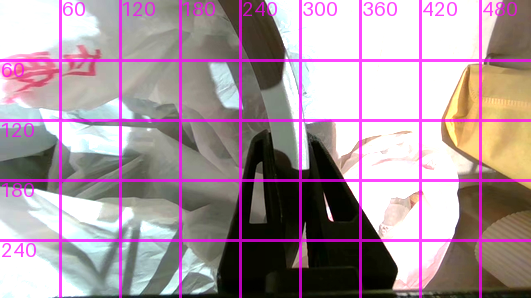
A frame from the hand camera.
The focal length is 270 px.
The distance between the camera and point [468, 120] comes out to 47.0 cm.
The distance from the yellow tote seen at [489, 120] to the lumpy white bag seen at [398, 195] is 19.3 cm.
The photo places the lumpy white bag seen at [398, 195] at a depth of 42.8 cm.
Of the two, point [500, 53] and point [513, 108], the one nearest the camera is point [513, 108].
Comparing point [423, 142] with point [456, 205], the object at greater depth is point [423, 142].
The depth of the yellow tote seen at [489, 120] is 43.1 cm.
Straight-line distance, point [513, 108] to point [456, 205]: 17.2 cm.
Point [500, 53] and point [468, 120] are 13.9 cm apart.
